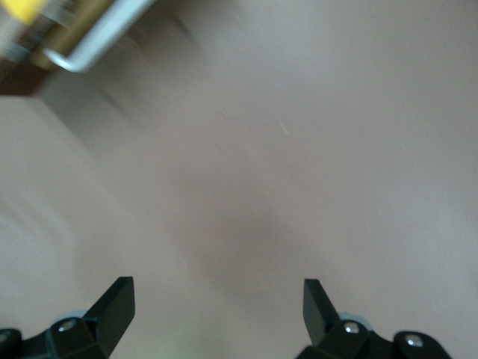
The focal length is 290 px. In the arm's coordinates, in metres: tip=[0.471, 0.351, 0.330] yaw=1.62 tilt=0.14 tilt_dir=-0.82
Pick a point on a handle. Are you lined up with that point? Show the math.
Handle: at (123, 13)
Spot straight below the gripper: (253, 175)
Offset right in the picture ≈ -0.127 m
Offset up in the picture ≈ 0.204 m
Picture right, in the arm's axes = (cos(yaw), sin(yaw)) = (cos(1.62), sin(1.62)) = (-0.049, 0.999)
Picture up, in the arm's axes = (-sin(yaw), cos(yaw)) = (-0.999, -0.049)
Move = offset right · picture right + offset up · picture up = -0.127 · (-0.049, 0.999) + 0.204 · (-0.999, -0.049) = (-0.198, -0.137) m
New position = tip + move = (0.471, 0.351) + (-0.198, -0.137) = (0.273, 0.214) m
Length of the move = √((-0.198)² + (-0.137)²) = 0.241 m
Lined up (within 0.02 m)? 0.241 ≥ 0.02, so no
